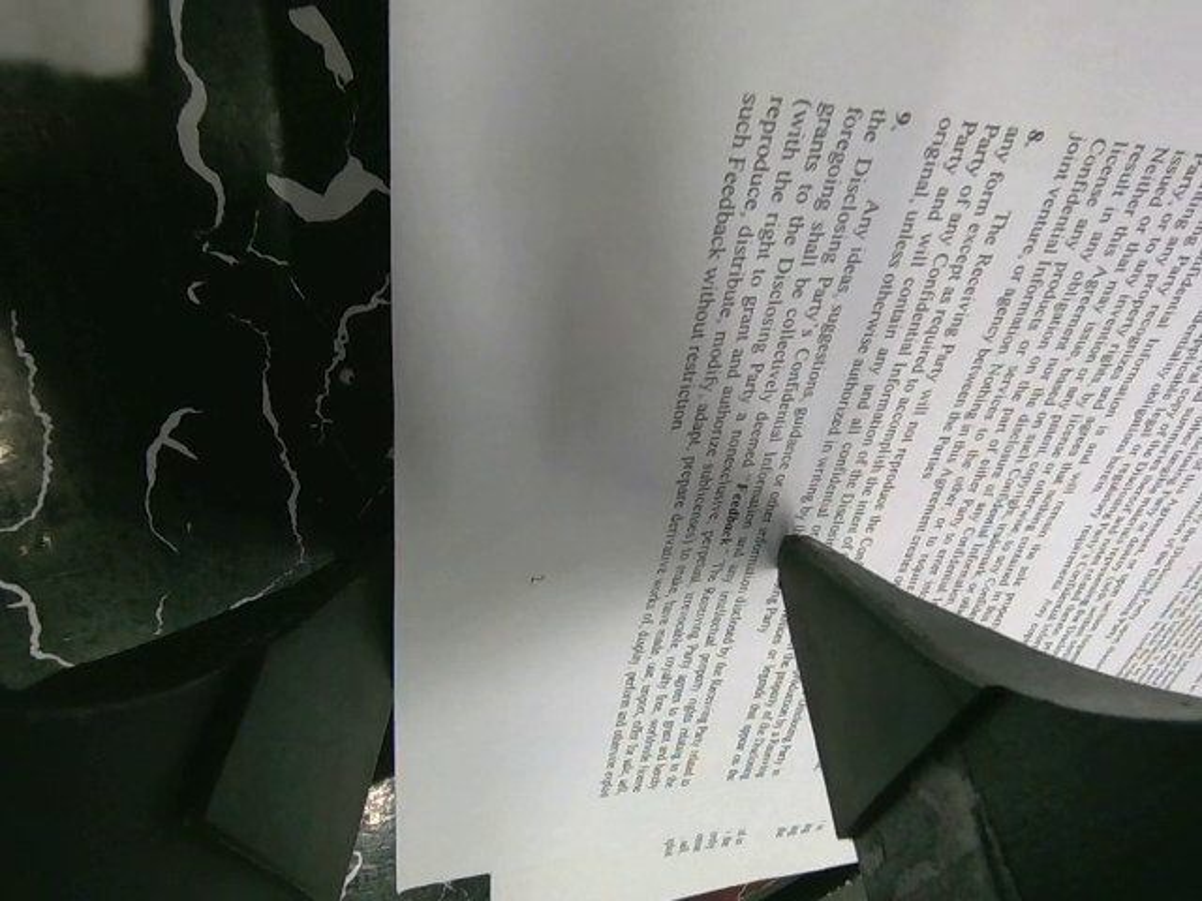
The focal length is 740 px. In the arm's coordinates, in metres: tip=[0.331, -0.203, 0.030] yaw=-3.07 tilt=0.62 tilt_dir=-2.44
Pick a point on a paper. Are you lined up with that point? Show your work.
Paper: at (840, 273)
Where the gripper would land if lowered straight down: (594, 552)
Offset right in the picture ~ 0.036 m
Offset up in the picture ~ 0.058 m
Picture right, in the arm's axes = (cos(yaw), sin(yaw)) = (cos(-3.07), sin(-3.07)) = (-0.997, -0.072)
Picture up, in the arm's axes = (-sin(yaw), cos(yaw)) = (0.072, -0.997)
Move = offset right * picture right + offset up * picture up = 0.036 * (-0.997, -0.072) + 0.058 * (0.072, -0.997) = (-0.032, -0.060) m
New position = tip + move = (0.331, -0.203) + (-0.032, -0.060) = (0.299, -0.263) m
Length of the move = sqrt((-0.032)**2 + (-0.060)**2) = 0.068 m
Lined up (within 0.02 m)? 0.068 >= 0.02, so no
